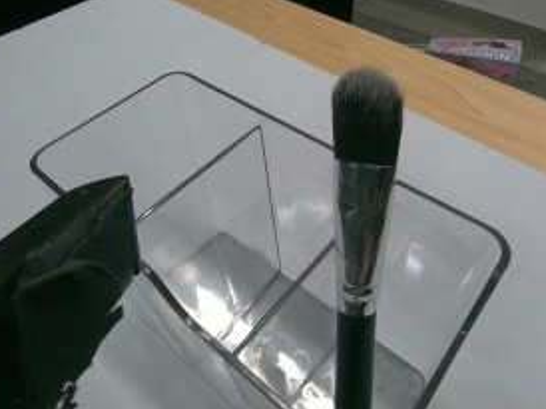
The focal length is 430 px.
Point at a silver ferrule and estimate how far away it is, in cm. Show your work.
Position in the image: (361, 180)
Endpoints: (335, 237), (385, 242)
Apparent size = √((385 − 335)² + (242 − 237)²) = 50 px
True size ≈ 1.4 cm
Depth = focal length × true size / apparent size = 430 × 1.4 / 50 = 12.0 cm
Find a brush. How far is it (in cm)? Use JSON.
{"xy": [367, 100], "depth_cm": 11.0}
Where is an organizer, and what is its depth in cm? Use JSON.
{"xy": [232, 296], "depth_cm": 20.1}
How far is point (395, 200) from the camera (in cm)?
12.2
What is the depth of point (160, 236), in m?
0.134
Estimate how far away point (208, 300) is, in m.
0.199
